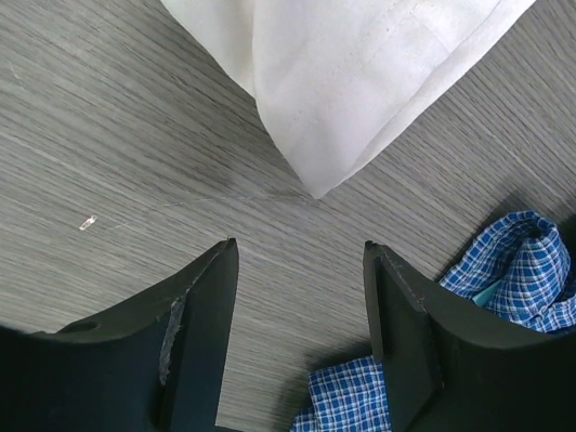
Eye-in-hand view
| deeper object, point x=25, y=209 vs point x=300, y=430 | Point x=300, y=430. |
| deeper object, point x=350, y=17 vs point x=502, y=143 | Point x=502, y=143. |
| deeper object, point x=118, y=146 vs point x=449, y=382 | Point x=118, y=146. |
| camera range to point x=40, y=273 | 7.0 in. |
| point x=502, y=143 ↔ point x=25, y=209 distance | 7.8 in. |
